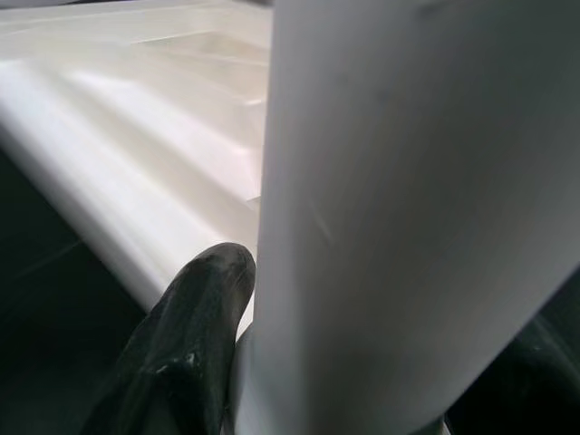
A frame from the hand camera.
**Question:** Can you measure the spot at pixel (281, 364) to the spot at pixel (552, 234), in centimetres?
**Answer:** About 5.3 cm.

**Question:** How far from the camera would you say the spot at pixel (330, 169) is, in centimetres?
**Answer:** Roughly 6.2 cm.

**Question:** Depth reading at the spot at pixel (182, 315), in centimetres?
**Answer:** I'd estimate 6.3 cm.

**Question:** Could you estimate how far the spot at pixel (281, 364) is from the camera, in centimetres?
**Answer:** Around 6.3 cm.

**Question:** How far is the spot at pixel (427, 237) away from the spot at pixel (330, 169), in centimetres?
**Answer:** That's roughly 2.0 cm.

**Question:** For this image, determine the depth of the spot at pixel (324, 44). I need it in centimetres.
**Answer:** 6.0 cm, roughly.

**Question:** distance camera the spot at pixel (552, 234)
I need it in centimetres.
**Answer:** It's roughly 6.4 cm from the lens.

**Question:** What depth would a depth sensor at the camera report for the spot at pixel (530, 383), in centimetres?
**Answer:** About 5.8 cm from the camera.

